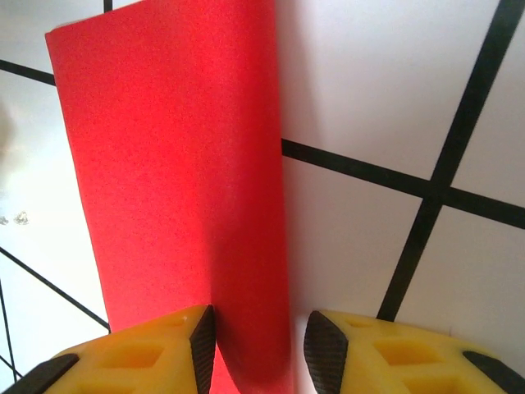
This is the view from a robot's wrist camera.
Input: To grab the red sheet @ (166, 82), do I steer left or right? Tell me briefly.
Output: I'm going with left.
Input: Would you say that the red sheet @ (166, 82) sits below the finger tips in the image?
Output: No.
